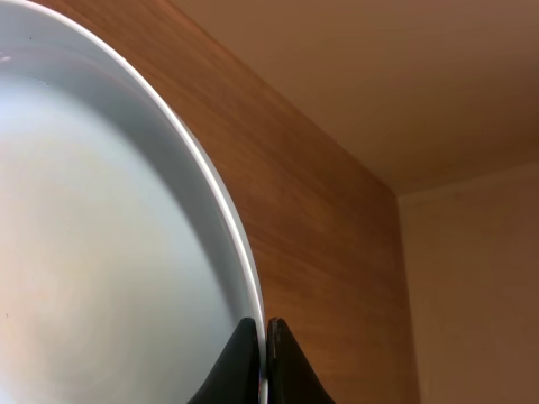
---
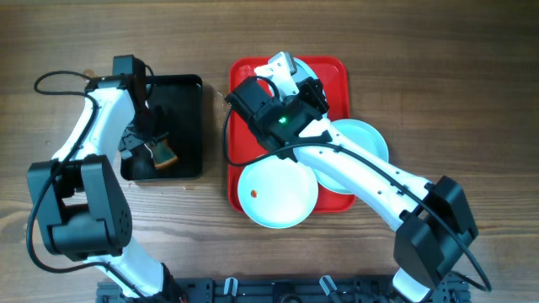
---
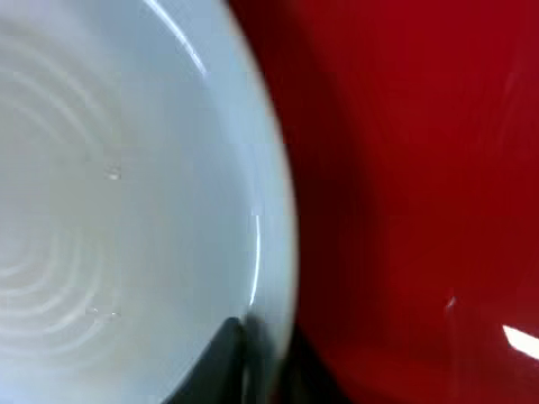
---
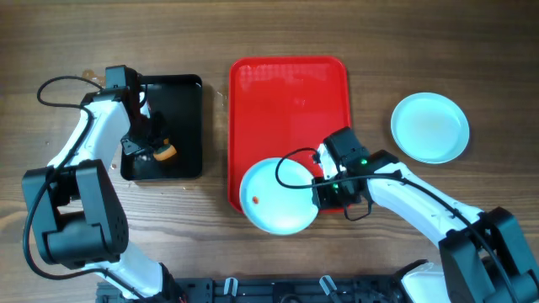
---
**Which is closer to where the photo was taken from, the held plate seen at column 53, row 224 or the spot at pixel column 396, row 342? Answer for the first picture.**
the held plate seen at column 53, row 224

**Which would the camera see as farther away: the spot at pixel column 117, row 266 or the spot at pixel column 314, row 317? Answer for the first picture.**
the spot at pixel column 314, row 317

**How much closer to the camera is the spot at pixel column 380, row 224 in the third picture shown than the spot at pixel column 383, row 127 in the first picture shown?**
53.4 centimetres

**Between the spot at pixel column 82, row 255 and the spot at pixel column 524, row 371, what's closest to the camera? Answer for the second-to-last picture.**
the spot at pixel column 524, row 371

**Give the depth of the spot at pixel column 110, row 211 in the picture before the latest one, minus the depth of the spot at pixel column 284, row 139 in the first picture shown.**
-42.1 centimetres

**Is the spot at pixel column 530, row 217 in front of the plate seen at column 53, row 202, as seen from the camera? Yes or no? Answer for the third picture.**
yes

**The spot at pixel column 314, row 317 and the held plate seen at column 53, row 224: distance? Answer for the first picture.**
~41.2 centimetres

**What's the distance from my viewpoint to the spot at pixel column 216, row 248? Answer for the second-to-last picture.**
~10.1 centimetres

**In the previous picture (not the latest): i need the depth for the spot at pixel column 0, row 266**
~11.9 centimetres

